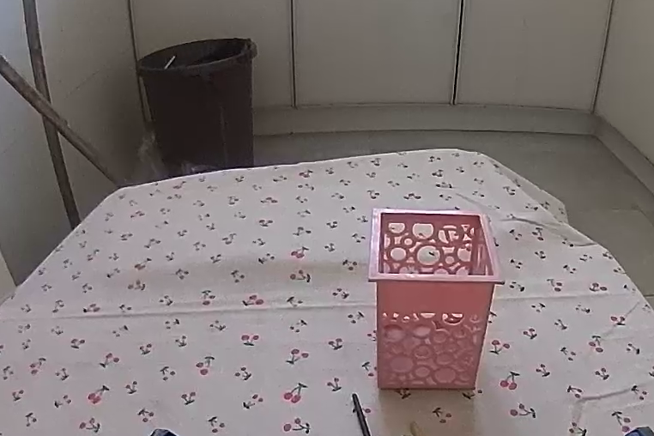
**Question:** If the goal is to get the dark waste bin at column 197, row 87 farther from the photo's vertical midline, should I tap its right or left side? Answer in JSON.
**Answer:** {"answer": "right"}

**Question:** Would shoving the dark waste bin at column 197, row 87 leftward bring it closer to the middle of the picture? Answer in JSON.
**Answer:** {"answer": "no"}

